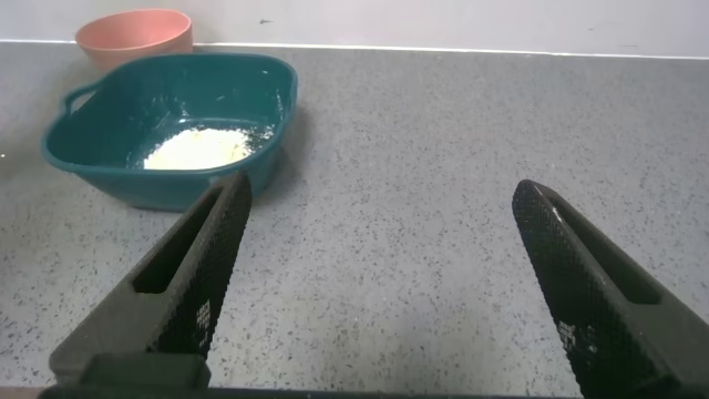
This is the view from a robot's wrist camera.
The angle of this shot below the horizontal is 46 degrees.
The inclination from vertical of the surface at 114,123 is 12 degrees.
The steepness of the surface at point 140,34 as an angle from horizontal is 57 degrees.
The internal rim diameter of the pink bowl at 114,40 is 5.3 in.
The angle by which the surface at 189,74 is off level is 73 degrees.
